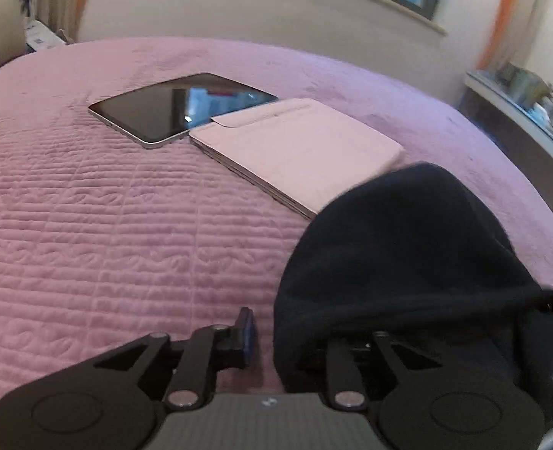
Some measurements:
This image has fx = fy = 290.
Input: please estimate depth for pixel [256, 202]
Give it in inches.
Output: 9.2
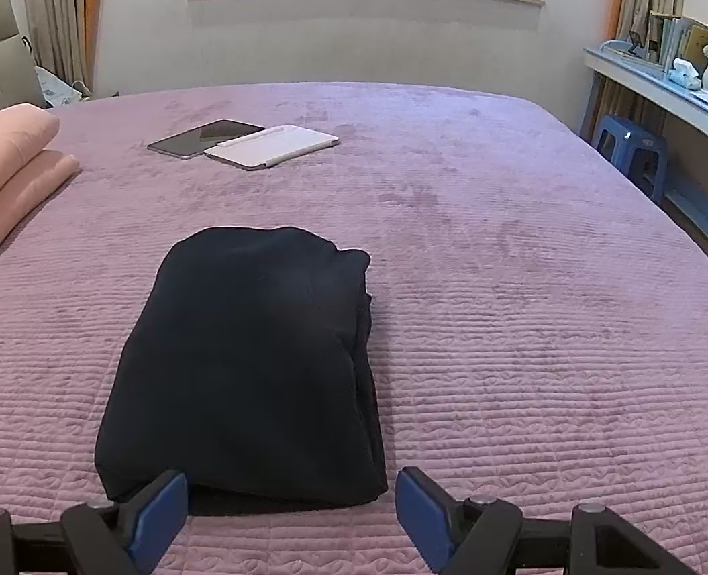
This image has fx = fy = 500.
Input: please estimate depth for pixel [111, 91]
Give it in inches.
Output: 85.7
